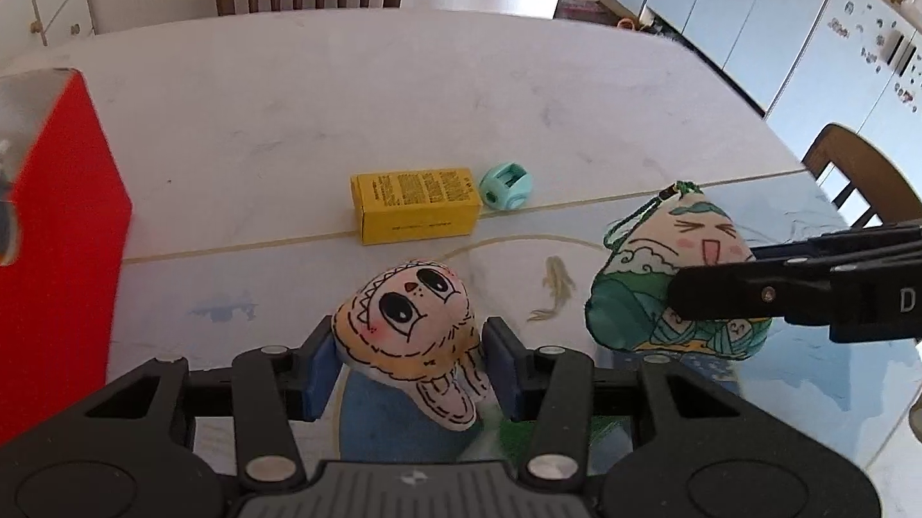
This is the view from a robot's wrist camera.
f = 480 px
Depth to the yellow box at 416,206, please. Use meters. The depth is 0.269 m.
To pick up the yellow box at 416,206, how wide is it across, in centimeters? About 4.1 cm.
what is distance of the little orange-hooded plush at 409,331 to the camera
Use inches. About 5.3 in from the camera.
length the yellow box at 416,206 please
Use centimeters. Looks like 7.2 cm.
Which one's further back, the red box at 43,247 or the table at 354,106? The table is farther.
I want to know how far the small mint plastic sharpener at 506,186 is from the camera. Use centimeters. It's about 30.5 cm away.
